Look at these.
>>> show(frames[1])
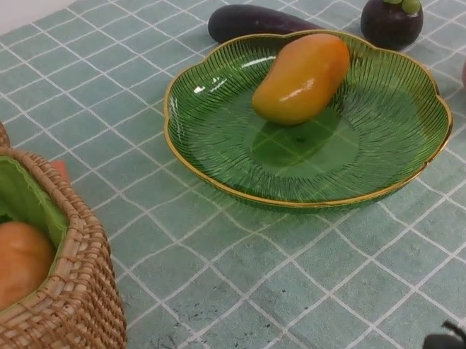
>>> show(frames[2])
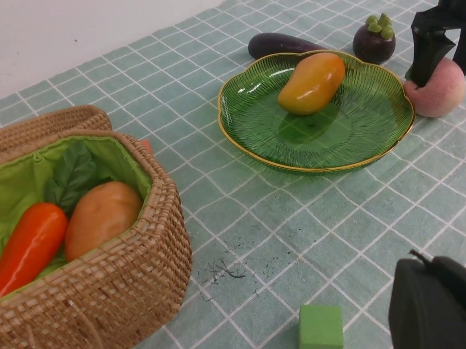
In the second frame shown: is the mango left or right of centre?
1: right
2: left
1

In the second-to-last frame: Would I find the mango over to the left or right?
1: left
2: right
2

